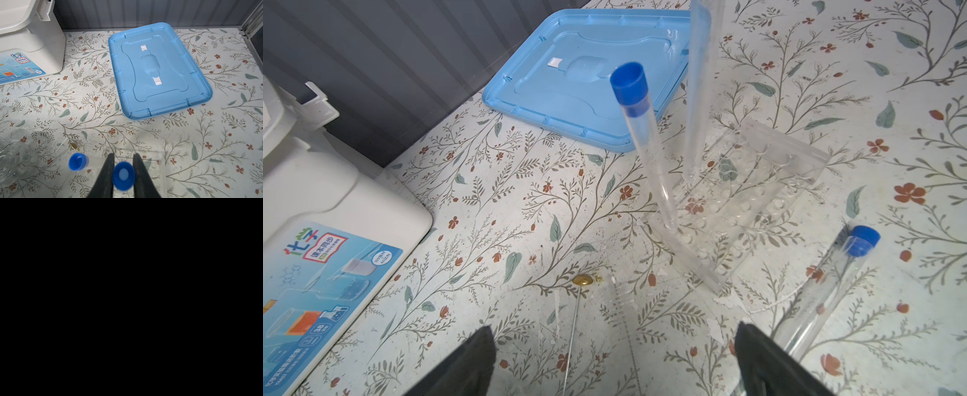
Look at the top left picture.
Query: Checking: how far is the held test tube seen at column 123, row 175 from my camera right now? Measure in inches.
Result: 2.8 inches.
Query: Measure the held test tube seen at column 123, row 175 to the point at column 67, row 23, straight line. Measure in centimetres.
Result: 63.3 centimetres.
